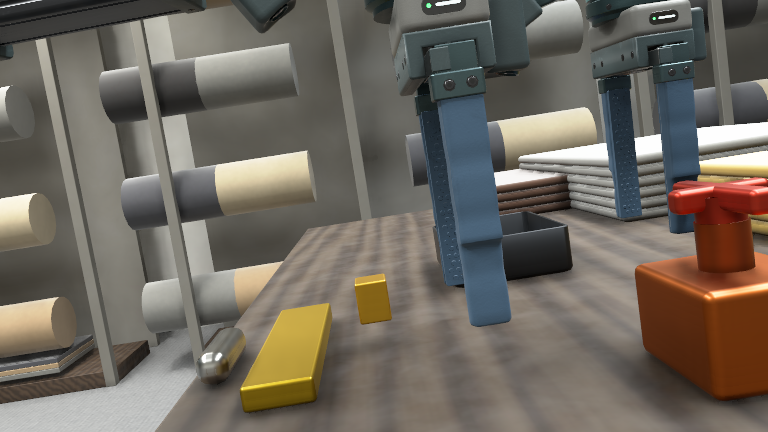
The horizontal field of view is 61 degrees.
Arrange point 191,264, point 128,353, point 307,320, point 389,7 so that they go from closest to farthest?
point 389,7 < point 307,320 < point 128,353 < point 191,264

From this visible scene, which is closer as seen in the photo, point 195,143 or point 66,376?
point 66,376

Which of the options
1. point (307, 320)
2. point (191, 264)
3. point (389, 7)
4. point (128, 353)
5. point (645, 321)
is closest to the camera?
point (389, 7)

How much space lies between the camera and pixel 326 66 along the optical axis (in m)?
3.694

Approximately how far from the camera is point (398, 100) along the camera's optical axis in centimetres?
404.5

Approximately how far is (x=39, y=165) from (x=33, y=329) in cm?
102.7

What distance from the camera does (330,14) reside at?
3.025 meters

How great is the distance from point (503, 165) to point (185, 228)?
205.8 centimetres

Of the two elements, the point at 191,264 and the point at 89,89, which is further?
the point at 191,264

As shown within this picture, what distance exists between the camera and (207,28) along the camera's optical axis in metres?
3.655

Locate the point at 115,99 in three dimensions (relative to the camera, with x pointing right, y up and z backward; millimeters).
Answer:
(-1264, 549, -3071)

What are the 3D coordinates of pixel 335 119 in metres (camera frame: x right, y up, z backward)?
(-0.277, 0.551, -3.723)

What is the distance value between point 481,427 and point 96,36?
151.34 inches

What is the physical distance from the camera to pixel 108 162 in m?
3.707

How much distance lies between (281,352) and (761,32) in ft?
13.514

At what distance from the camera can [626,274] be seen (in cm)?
64.7

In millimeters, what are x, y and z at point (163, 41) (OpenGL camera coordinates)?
(-1342, 1062, -3969)

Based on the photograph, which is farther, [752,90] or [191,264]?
[191,264]

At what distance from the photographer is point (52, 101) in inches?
119.05

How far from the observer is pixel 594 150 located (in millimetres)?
1264

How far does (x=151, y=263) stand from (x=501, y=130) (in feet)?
7.690

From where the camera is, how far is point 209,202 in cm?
313.3

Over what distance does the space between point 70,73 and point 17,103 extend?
0.548m
